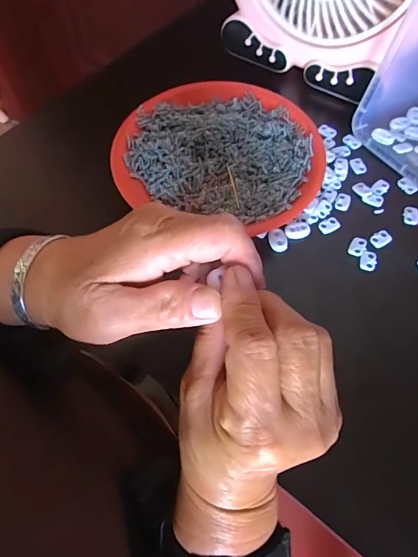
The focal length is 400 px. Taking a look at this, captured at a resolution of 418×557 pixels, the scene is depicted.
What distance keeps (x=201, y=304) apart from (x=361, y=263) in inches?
8.20

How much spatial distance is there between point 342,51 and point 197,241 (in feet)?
1.143

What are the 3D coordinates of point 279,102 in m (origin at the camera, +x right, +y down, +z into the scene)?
(0.072, -0.181, 0.410)

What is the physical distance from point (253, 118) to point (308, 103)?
0.308ft

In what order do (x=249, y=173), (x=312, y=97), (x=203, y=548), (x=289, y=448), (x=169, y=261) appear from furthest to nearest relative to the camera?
(x=312, y=97)
(x=249, y=173)
(x=203, y=548)
(x=169, y=261)
(x=289, y=448)

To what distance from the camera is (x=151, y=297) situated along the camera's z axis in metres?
0.183

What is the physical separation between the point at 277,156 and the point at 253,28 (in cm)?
17.7

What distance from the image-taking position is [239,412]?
0.167 meters

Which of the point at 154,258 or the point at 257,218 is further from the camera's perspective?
the point at 257,218

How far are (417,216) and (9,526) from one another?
1.235ft

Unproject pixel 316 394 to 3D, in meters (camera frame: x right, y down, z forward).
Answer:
(0.048, 0.052, 0.178)

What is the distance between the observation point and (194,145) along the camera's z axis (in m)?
0.392

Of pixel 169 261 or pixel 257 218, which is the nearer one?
pixel 169 261

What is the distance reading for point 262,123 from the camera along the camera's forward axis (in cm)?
40.0

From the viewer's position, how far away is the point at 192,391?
19.6cm

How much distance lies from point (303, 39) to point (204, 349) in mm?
389

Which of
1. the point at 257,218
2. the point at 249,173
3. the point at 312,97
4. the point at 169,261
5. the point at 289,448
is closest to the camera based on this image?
the point at 289,448

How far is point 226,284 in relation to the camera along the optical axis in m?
0.190

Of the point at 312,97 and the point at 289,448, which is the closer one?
the point at 289,448

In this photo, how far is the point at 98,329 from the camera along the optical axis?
0.600 feet

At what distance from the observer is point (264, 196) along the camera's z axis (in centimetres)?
36.1

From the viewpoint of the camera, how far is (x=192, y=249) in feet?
0.611

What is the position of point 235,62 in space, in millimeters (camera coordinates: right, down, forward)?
(31, -252, 465)
